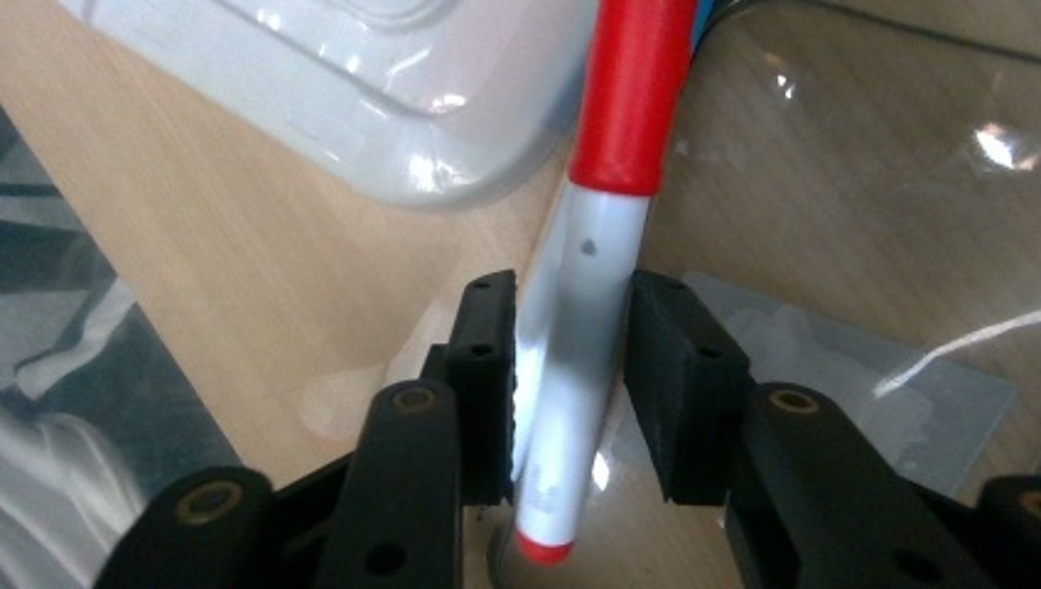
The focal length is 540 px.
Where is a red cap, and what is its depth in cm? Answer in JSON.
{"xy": [642, 47], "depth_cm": 8.0}
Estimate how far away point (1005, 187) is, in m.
0.107
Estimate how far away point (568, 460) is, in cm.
10.2
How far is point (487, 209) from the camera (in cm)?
13.8
